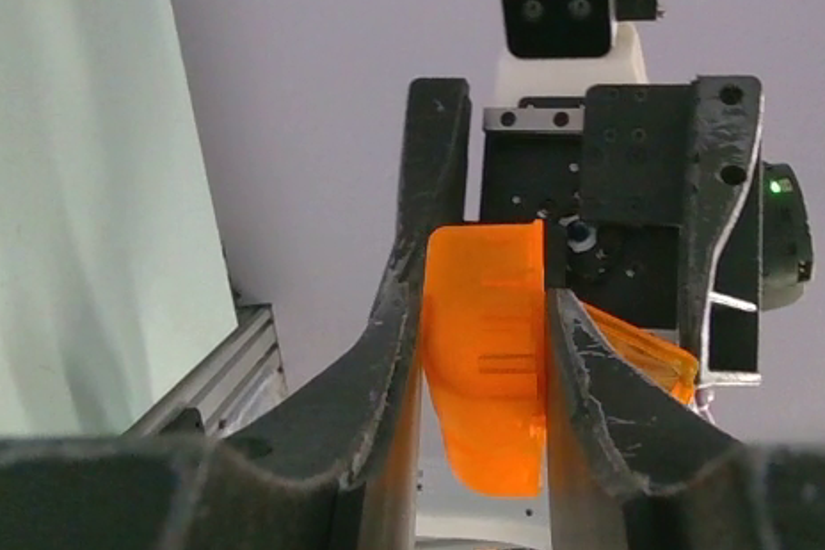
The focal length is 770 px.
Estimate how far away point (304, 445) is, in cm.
7.4
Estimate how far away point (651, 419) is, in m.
0.082
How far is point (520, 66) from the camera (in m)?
0.301
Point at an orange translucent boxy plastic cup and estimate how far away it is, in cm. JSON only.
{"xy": [486, 285], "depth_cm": 14.5}
